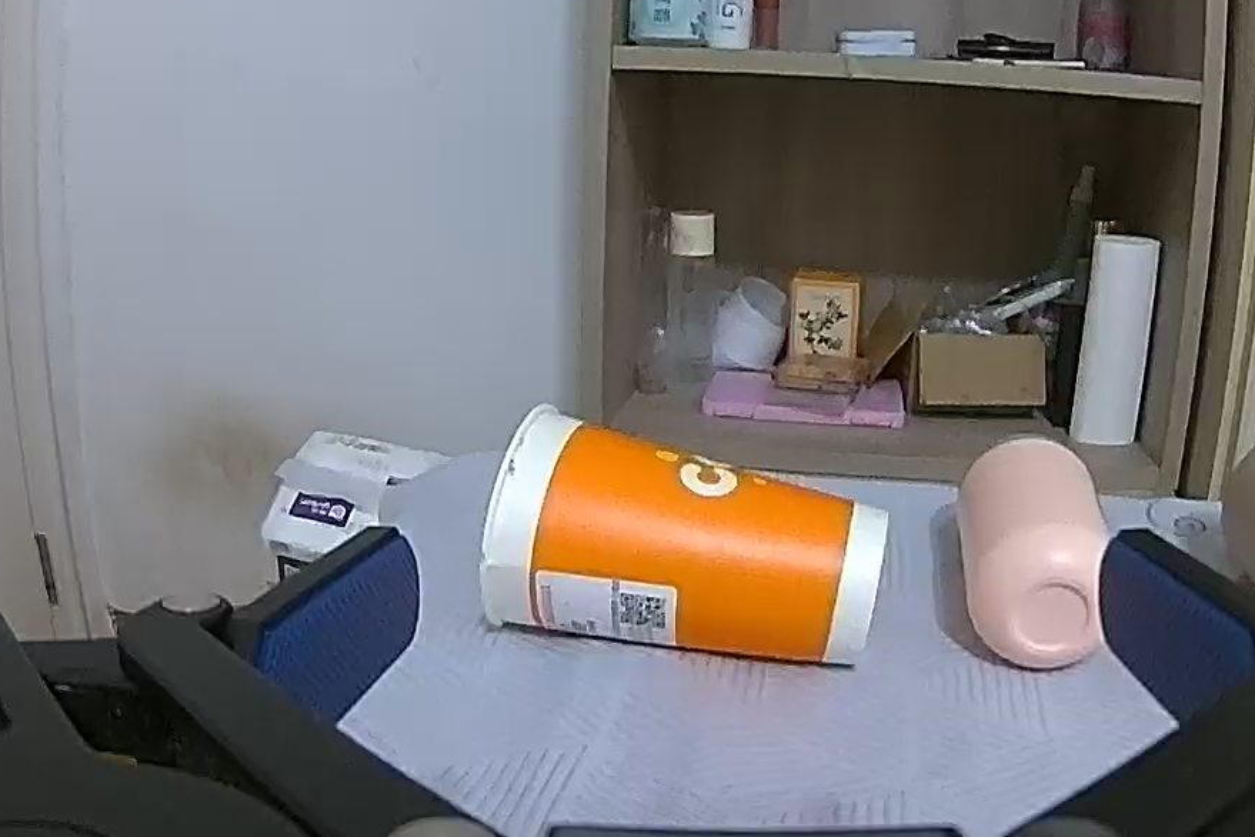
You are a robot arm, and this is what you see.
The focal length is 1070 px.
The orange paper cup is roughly 6.9 centimetres across.
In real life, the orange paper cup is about 13.6 centimetres long.
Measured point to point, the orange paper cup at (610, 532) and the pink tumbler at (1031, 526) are 15.1 centimetres apart.
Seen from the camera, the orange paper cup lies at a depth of 35.6 centimetres.
